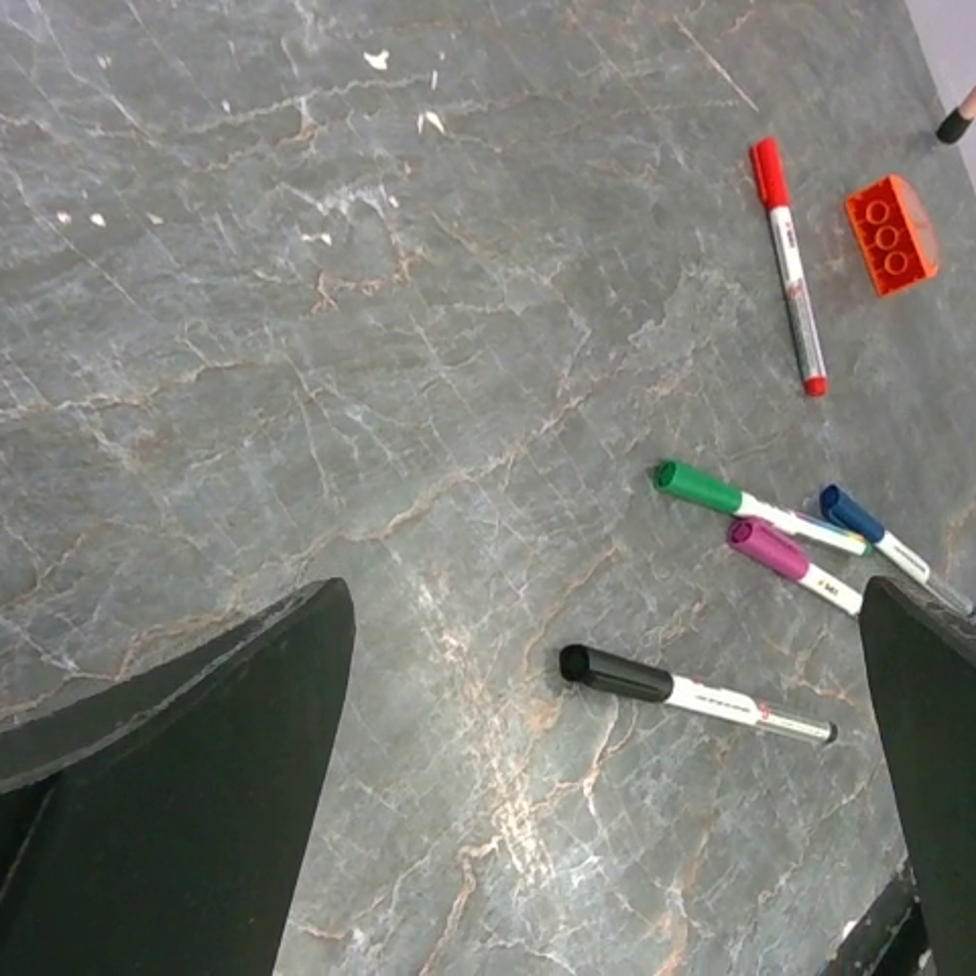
Would the NumPy slice img[:, img.shape[1] // 2:] include the magenta marker at (763, 543)?
Options: no | yes
Answer: yes
Which way should I push the blue cap at (846, 513) to get it farther from the green-tipped marker at (678, 478): right or left, from the camera's view?
Options: left | right
Answer: right
Does the magenta marker at (763, 543) come before or after the image centre in a left-to-right scan?
Options: after | before
Answer: after
If a marble started at the blue cap at (846, 513) and rolled straight toward the right edge of the photo, would it cross the photo's centre line?
Options: no | yes
Answer: no
In a NumPy image array indexed as img[row, col] with row 0 at the top, is the row index of the blue cap at (846, 513) smaller than that of the red marker at (767, 167)?
Options: yes | no
Answer: no
Is the left half of the image free of the green-tipped marker at (678, 478)?
Options: yes | no
Answer: yes
